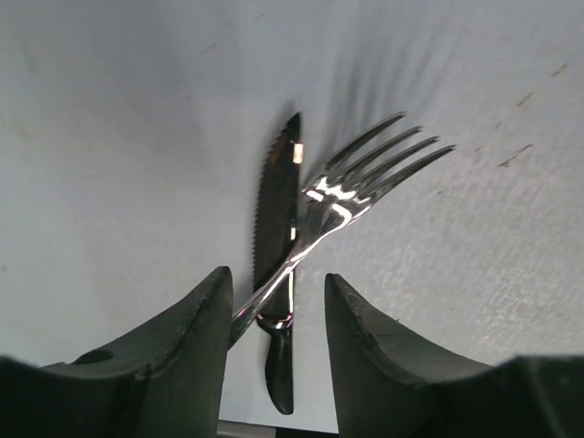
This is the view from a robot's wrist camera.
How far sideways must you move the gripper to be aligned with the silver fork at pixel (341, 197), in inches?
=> Estimate: 1.0 in to the right.
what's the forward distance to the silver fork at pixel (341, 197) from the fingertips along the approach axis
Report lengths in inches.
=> Around 1.1 in to go.
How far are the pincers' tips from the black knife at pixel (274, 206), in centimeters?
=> 3.0 cm in a straight line.
